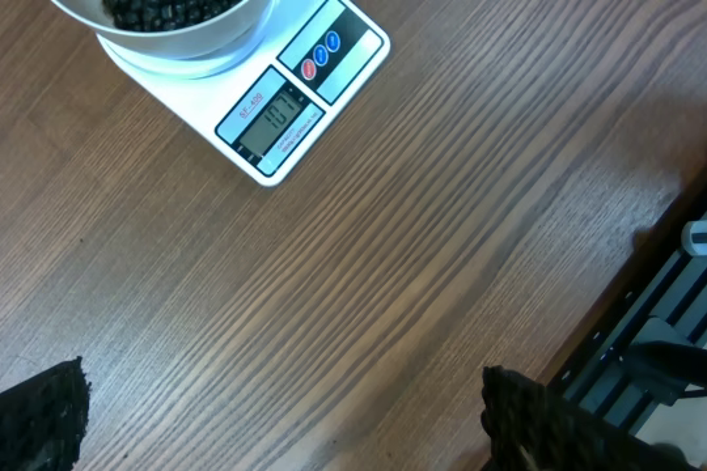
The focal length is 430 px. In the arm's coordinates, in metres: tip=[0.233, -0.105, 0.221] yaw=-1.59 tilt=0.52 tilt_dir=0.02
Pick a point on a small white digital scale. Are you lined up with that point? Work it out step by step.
Small white digital scale: pixel (269, 110)
Going straight down, the gripper lands at: (301, 300)
Offset right in the picture ≈ -0.026 m
Offset up in the picture ≈ 0.144 m
Picture right, in the arm's axes = (cos(yaw), sin(yaw)) = (cos(-1.59), sin(-1.59)) = (-0.019, -1.000)
Picture up, in the arm's axes = (-sin(yaw), cos(yaw)) = (1.000, -0.019)
Move = offset right × picture right + offset up × picture up = -0.026 × (-0.019, -1.000) + 0.144 × (1.000, -0.019) = (0.144, 0.023) m
New position = tip + move = (0.233, -0.105) + (0.144, 0.023) = (0.377, -0.082) m
Length of the move = √(0.144² + 0.023²) = 0.146 m
Lined up (within 0.02 m)? 0.146 ≥ 0.02, so no
